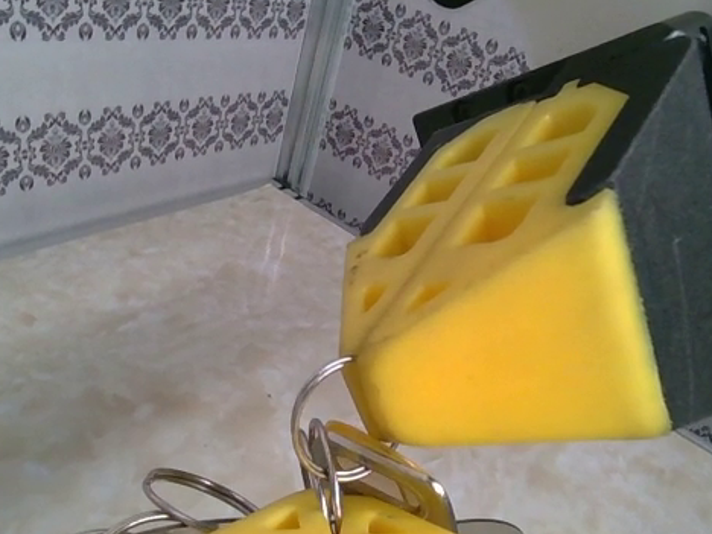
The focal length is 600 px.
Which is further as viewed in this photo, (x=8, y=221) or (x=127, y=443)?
(x=8, y=221)

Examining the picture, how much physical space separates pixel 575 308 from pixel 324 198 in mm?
782

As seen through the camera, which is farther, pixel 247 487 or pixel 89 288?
pixel 89 288

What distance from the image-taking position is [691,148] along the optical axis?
8.6 centimetres

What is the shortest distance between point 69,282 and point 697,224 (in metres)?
0.52

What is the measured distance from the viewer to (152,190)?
2.211 ft

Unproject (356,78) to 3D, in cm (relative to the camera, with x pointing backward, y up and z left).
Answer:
(-76.8, 23.6, 0.0)

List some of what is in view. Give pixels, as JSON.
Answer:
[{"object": "key", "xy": [393, 466]}]

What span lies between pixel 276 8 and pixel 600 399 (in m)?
0.70

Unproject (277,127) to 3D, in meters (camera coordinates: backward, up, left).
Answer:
(-0.799, 0.183, 0.104)

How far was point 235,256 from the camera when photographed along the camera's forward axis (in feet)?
2.01

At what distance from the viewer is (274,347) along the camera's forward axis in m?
0.51

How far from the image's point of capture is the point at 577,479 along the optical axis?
1.540 ft

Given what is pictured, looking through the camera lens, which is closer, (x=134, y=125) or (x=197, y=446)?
(x=197, y=446)

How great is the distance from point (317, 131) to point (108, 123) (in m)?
0.30

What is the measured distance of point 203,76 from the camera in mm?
657

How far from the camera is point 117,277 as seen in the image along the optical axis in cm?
53.0

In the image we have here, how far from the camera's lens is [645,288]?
7.6 cm
